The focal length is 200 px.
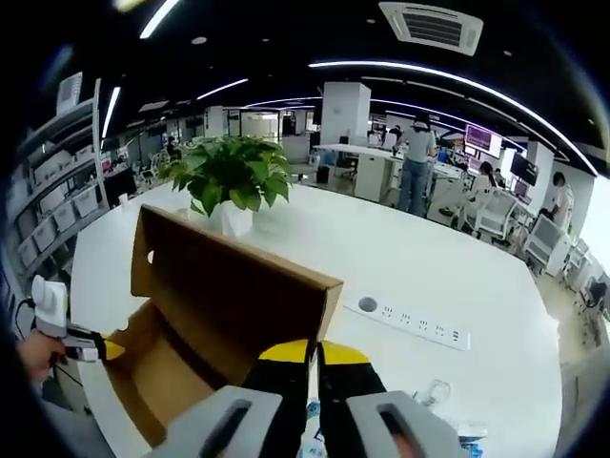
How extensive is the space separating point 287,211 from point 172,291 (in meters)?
0.592

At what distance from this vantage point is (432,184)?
95.00 inches

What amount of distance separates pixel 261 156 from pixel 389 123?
6121 millimetres

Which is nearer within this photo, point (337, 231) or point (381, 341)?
point (381, 341)

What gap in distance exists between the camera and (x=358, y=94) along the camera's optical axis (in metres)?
3.815

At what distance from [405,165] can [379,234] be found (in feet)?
7.012

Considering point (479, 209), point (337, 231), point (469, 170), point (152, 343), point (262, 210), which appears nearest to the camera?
point (152, 343)

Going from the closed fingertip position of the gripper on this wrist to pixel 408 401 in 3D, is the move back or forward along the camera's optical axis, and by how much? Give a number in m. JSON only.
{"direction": "back", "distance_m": 0.080}

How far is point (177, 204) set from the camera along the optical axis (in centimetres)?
82.9

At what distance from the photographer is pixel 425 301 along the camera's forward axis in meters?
0.403

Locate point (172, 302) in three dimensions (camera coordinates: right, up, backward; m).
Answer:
(-0.192, -0.077, -0.216)

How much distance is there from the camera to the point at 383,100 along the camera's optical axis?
14.907ft

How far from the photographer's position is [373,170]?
275.5cm

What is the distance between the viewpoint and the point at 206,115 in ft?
15.182

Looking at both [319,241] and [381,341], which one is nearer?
[381,341]

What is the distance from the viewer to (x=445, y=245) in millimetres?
617

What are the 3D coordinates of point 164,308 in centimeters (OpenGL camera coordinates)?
(-22.3, -9.3, -22.9)

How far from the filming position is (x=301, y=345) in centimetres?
9.7

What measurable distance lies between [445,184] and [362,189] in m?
1.292

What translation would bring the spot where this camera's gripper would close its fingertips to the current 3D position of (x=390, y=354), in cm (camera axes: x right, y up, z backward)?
(12.4, -13.5, -17.2)

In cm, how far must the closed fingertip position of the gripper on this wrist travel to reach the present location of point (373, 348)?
24.2

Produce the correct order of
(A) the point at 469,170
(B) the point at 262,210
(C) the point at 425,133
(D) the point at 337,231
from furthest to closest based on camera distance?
(A) the point at 469,170, (C) the point at 425,133, (B) the point at 262,210, (D) the point at 337,231

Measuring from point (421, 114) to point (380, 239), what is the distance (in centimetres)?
235.9

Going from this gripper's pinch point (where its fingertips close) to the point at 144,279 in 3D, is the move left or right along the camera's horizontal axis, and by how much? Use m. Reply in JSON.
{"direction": "left", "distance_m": 0.295}

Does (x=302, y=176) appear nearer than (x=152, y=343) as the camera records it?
No

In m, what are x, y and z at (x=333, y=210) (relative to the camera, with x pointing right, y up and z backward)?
(0.078, 0.144, -0.794)

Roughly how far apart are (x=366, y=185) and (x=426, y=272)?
2686mm
